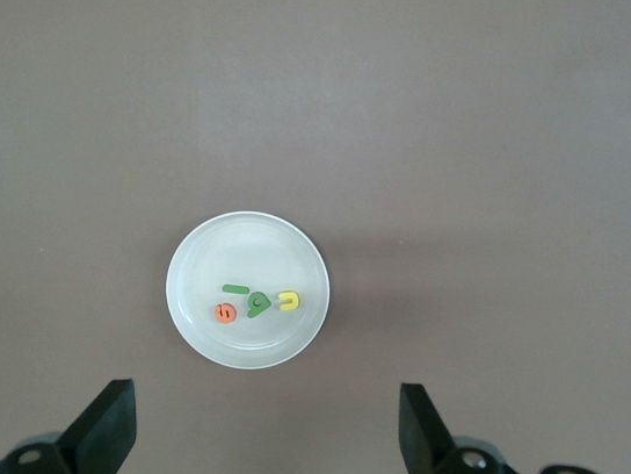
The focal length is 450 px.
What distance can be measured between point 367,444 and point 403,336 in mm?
157

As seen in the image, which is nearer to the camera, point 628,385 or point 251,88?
point 251,88

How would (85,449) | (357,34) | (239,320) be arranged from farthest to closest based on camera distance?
(239,320), (357,34), (85,449)

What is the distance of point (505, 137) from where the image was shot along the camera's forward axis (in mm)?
542

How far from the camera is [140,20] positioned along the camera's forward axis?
51.3 cm

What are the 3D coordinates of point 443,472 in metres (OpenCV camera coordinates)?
(0.029, 0.053, 0.103)

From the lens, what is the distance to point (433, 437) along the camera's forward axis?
0.385ft

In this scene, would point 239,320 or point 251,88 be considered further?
point 239,320

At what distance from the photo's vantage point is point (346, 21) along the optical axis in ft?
1.696

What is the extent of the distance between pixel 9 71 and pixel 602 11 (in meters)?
0.702

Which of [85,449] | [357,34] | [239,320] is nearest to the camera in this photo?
[85,449]

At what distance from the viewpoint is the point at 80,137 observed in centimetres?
53.4

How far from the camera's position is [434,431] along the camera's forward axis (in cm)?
11.9

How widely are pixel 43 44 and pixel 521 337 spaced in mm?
691

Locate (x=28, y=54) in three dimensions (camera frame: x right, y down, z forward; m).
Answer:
(-0.343, -0.219, 0.517)

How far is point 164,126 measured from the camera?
533 millimetres

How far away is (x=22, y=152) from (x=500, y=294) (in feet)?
2.038

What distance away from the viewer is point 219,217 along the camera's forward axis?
0.527 metres

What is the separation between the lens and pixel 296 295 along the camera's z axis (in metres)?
0.561

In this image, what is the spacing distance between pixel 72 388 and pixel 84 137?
1.084ft

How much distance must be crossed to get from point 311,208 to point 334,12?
0.231m

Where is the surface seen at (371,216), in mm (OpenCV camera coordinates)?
(69, -25, 555)

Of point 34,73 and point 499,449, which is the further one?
point 499,449
